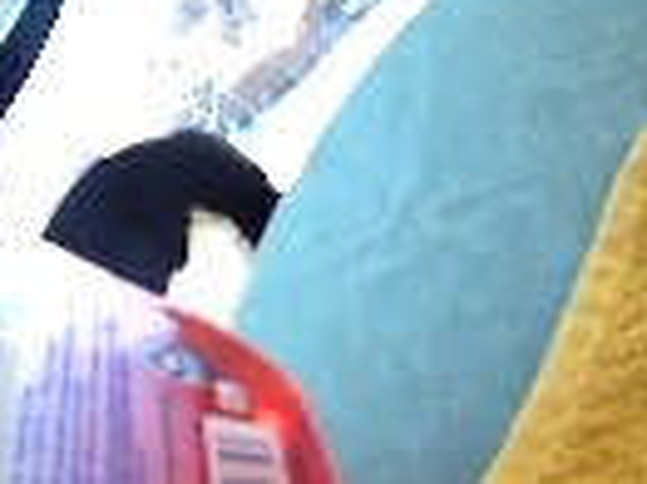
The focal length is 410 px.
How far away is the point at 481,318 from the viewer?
162 millimetres

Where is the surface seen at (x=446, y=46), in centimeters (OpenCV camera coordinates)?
(9.8, -15.4, 28.8)

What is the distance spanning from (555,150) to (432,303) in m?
0.10

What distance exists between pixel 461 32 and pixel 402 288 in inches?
8.68

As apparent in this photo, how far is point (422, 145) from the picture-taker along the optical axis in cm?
24.8

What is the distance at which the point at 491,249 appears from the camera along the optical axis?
178 millimetres

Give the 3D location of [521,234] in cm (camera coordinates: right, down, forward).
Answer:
(8.9, -0.5, 17.1)

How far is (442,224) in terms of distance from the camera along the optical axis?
20.5cm

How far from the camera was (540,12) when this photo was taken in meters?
0.24

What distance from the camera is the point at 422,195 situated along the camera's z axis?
226mm

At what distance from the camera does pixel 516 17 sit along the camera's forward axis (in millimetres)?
252

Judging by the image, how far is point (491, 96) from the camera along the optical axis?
0.23m

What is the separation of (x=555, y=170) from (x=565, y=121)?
3.4 centimetres

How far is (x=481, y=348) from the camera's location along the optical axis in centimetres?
15.6

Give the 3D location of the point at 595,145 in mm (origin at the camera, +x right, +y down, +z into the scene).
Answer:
(131, -50, 166)

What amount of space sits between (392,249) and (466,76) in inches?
5.41
